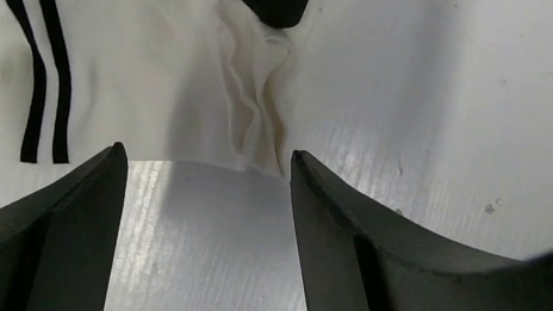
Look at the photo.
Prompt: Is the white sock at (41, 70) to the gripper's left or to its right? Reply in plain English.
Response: To center on the white sock at (41, 70), the arm must translate left.

